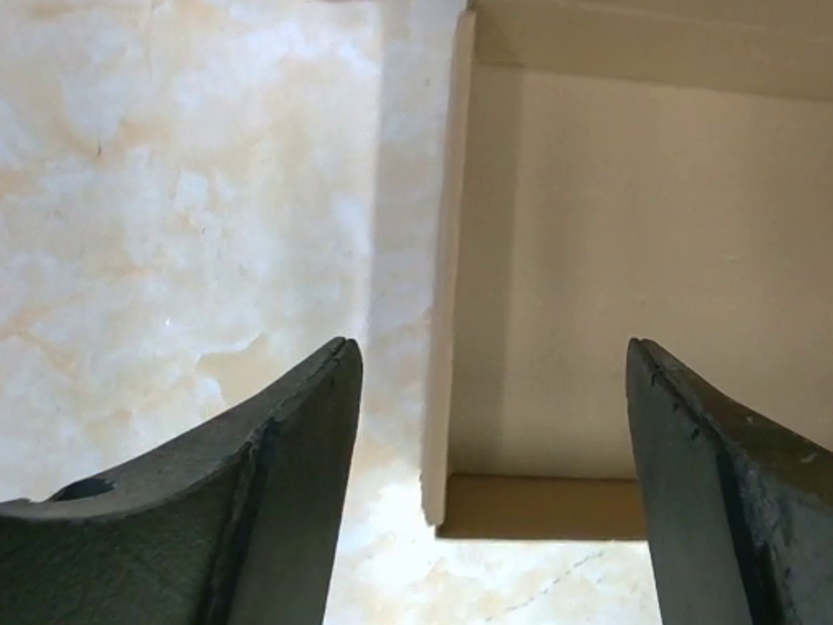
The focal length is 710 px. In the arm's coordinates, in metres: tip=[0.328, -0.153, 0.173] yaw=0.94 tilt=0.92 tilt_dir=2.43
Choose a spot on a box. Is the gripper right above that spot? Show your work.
Box: pixel (798, 104)
Going straight down, the gripper lands at: (453, 327)
Error right in the picture ≈ 0.157 m
Error up in the picture ≈ 0.100 m
Picture right, in the arm's axes = (cos(yaw), sin(yaw)) = (cos(0.94), sin(0.94)) = (0.590, 0.808)
Picture up, in the arm's axes = (-sin(yaw), cos(yaw)) = (-0.808, 0.590)
Move = error right × picture right + error up × picture up = 0.157 × (0.590, 0.808) + 0.100 × (-0.808, 0.590) = (0.012, 0.186) m
Goal = tip + move = (0.328, -0.153) + (0.012, 0.186) = (0.340, 0.033) m
Length of the move = √(0.012² + 0.186²) = 0.186 m
Lined up (within 0.02 m)? 0.186 ≥ 0.02, so no
